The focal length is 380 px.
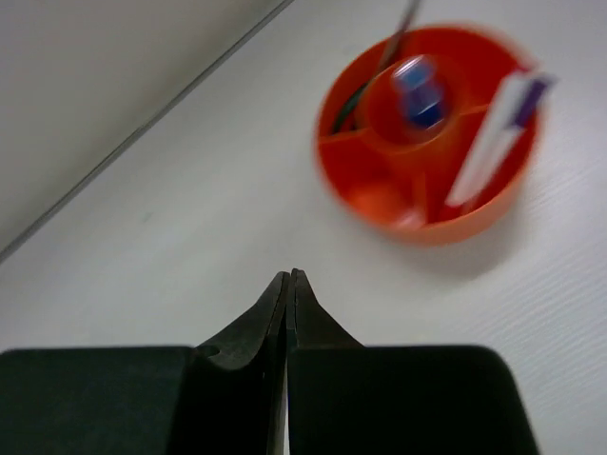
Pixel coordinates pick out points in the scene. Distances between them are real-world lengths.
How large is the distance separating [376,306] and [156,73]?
40.5 cm

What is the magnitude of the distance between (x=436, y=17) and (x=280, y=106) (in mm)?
182

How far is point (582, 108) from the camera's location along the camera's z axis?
11.63 inches

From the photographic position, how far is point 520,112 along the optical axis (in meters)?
0.220

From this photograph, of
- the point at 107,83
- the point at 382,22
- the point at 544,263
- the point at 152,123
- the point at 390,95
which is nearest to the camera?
the point at 390,95

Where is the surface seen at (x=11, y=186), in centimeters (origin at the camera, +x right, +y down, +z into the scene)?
(-40.9, -5.8, 52.3)

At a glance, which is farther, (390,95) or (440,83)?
(390,95)

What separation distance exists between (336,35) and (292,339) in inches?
16.29

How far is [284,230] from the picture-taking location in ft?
1.273

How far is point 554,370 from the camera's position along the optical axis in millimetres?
265

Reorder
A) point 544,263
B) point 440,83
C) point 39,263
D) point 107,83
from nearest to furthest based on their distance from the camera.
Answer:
point 440,83, point 544,263, point 107,83, point 39,263

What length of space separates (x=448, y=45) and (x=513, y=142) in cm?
8.4

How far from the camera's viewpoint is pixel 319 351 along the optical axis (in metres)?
0.034

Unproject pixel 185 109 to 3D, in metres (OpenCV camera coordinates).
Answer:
(-0.157, -0.155, 0.497)

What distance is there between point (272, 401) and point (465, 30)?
0.269 meters

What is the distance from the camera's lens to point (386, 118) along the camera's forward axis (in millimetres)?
247

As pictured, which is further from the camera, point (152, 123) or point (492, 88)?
point (152, 123)

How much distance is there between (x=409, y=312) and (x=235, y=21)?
0.415 meters

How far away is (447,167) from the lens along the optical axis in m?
0.247

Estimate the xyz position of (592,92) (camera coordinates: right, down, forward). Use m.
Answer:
(0.229, -0.107, 0.295)

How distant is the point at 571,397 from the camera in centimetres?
25.7

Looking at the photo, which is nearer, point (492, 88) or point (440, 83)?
point (440, 83)

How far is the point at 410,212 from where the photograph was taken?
0.301 m
